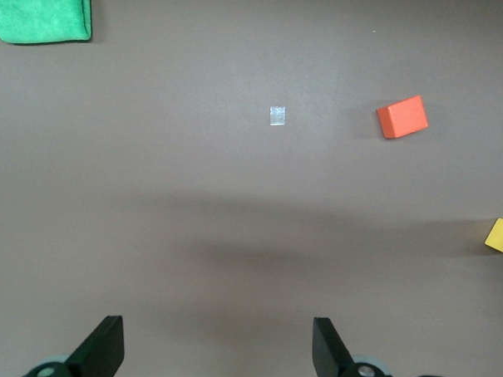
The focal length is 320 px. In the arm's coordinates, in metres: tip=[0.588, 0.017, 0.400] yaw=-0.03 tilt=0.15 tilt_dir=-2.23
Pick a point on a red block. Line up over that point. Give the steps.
Red block: at (401, 118)
Going straight down, the gripper lands at: (254, 190)
Offset right in the image ≈ 0.223 m
Offset up in the image ≈ 0.115 m
Image right, in the arm's axes = (cos(yaw), sin(yaw)) = (cos(-0.03), sin(-0.03)) = (1.000, -0.030)
Image up, in the arm's axes = (-sin(yaw), cos(yaw)) = (0.030, 1.000)
Move = offset right × image right + offset up × image up = 0.223 × (1.000, -0.030) + 0.115 × (0.030, 1.000) = (0.226, 0.108) m
New position = tip + move = (0.588, 0.017) + (0.226, 0.108) = (0.814, 0.125) m
Distance to move = √(0.226² + 0.108²) = 0.250 m
Lined up before moving (within 0.02 m)? 0.250 ≥ 0.02, so no
